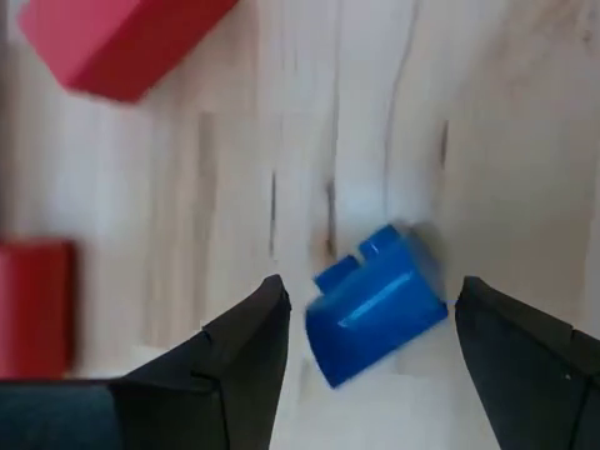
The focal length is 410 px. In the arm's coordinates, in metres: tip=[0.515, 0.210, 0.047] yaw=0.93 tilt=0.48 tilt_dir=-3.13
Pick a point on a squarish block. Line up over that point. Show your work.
Squarish block: at (374, 304)
Spot straight below the gripper: (371, 299)
Gap right in the image ≈ 0.001 m
Gap up in the image ≈ 0.000 m
Image right, in the arm's axes = (cos(yaw), sin(yaw)) = (cos(0.93), sin(0.93)) = (0.598, 0.802)
Image up, in the arm's axes = (-sin(yaw), cos(yaw)) = (-0.802, 0.598)
Move = gap right × image right + gap up × image up = 0.001 × (0.598, 0.802) + 0.000 × (-0.802, 0.598) = (0.001, 0.001) m
Target = tip + move = (0.515, 0.210) + (0.001, 0.001) = (0.516, 0.211) m
Length of the move = √(0.001² + 0.001²) = 0.001 m
Lined up to begin with (within 0.02 m)? 0.001 < 0.02, so yes
